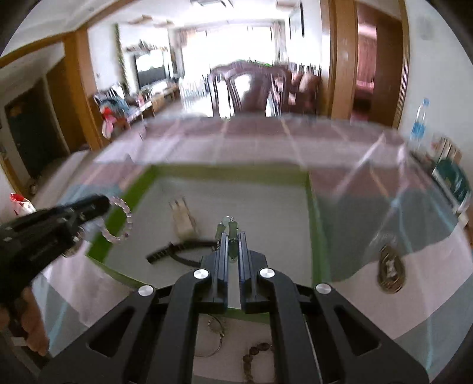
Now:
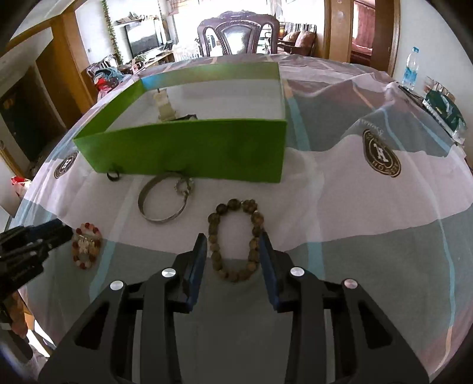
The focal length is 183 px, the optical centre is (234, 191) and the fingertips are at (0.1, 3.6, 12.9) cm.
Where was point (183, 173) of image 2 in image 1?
[215, 314]
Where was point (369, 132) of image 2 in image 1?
[385, 248]
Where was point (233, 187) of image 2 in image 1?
[262, 330]
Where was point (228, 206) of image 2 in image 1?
[259, 349]
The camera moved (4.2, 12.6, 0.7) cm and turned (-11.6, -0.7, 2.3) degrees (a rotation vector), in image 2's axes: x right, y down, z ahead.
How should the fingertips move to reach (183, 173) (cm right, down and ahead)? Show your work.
Same point in image 1: (215, 314)
Lens distortion: too large to triangulate
Depth ≈ 19.7 cm
Right of the camera ≈ -5.7 cm
Down from the camera ≈ -2.1 cm
From the fingertips = (right, down, depth) - fingertips = (-5.7, -2.1, 19.7) - (0.1, 3.6, 12.9) = (-5.8, -5.7, 6.8) cm
Between the fingers? no
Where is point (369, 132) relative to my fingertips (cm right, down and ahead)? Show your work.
Same point in image 1: (385, 248)
Lens distortion: too large to triangulate
Depth ≈ 20.6 cm
Right of the camera ≈ 20.2 cm
Down from the camera ≈ -8.9 cm
From the fingertips = (right, down, depth) - fingertips = (20.2, -8.9, 20.6) - (0.1, 3.6, 12.9) = (20.1, -12.5, 7.7) cm
Between the fingers? no
